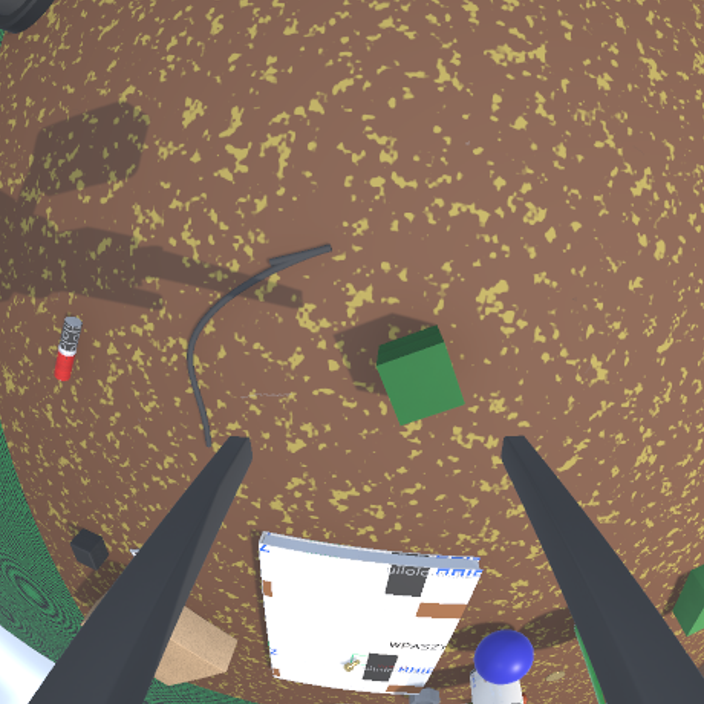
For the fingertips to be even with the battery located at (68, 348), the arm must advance 116 mm.
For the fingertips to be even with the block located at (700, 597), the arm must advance 68 mm.
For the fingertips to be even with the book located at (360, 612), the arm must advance 103 mm.
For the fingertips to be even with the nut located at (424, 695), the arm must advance 102 mm.
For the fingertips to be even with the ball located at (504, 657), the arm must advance 70 mm.
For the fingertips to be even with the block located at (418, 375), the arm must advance 82 mm.
